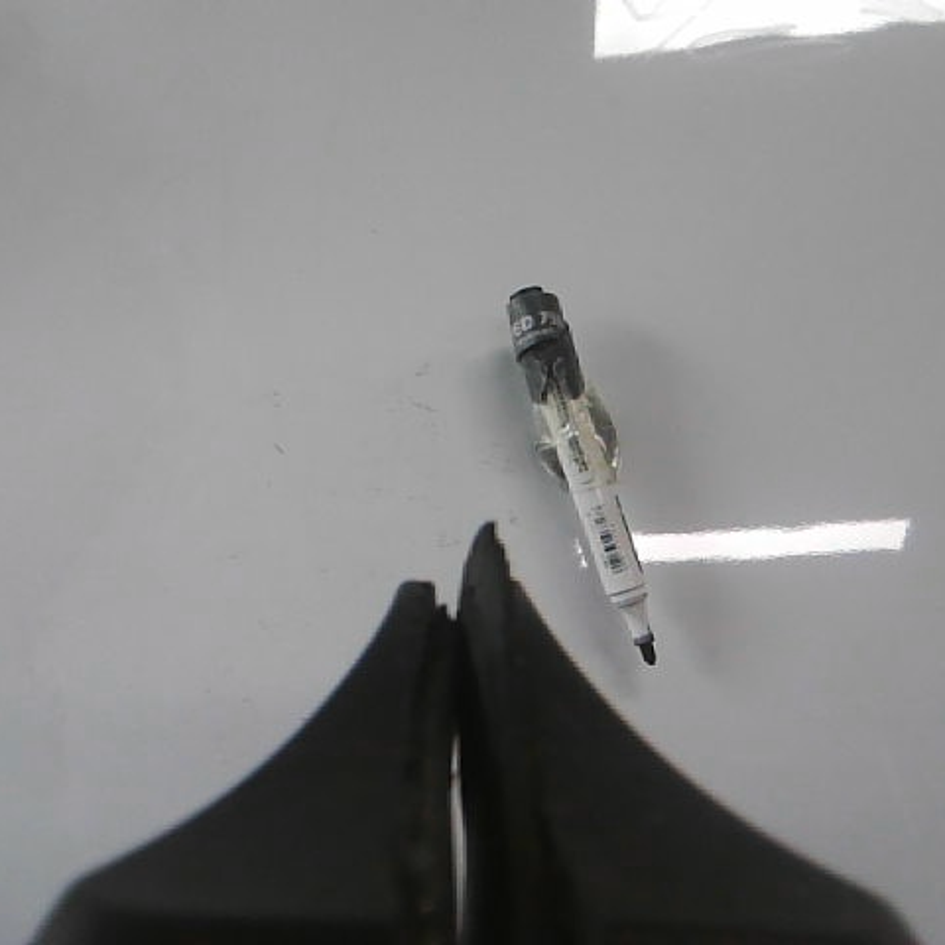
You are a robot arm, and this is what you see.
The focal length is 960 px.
Hey, how wide's the marker in cm?
1.8 cm.
What is the length of the marker at its widest or tallest, whichever is longer?
(A) 19.8 cm
(B) 8.4 cm
(C) 12.9 cm
C
The marker — depth?
(A) 52.3 cm
(B) 33.6 cm
B
